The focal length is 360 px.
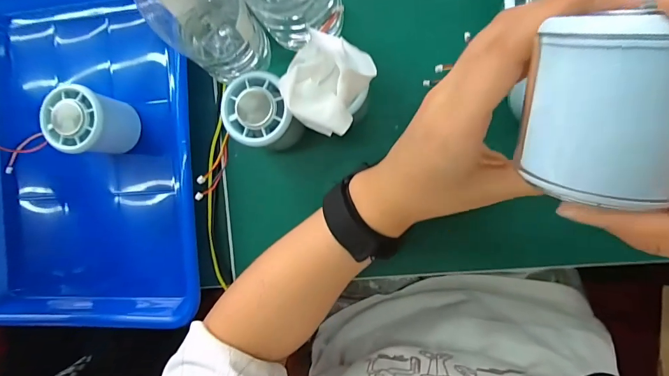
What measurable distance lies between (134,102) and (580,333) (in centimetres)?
51.2

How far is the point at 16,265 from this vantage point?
0.39m

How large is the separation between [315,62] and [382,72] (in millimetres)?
107

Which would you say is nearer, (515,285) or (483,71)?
(483,71)

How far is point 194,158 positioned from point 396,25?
0.22m

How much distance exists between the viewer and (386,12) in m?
0.32

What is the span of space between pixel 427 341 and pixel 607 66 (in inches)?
12.92

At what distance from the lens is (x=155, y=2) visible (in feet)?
0.82

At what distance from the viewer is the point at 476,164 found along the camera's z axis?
17.8cm

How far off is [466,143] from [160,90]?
29.8cm

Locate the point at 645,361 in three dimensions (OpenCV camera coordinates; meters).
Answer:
(0.340, 0.190, 0.393)

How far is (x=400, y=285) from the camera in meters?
0.44

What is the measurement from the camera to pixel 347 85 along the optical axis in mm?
245

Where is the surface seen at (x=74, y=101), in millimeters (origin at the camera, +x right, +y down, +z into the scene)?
(-214, -71, 296)

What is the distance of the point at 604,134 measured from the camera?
0.391 feet

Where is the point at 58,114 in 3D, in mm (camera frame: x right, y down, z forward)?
(-226, -60, 296)

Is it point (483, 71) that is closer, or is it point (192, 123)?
point (483, 71)

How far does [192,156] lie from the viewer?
0.31 m

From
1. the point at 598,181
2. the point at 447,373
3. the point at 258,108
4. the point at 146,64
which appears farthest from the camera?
the point at 146,64

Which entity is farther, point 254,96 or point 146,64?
point 146,64

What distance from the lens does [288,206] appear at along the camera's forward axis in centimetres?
34.1

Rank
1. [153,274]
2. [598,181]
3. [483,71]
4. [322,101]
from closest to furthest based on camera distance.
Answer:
[598,181] → [483,71] → [322,101] → [153,274]

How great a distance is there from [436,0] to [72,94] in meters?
0.32
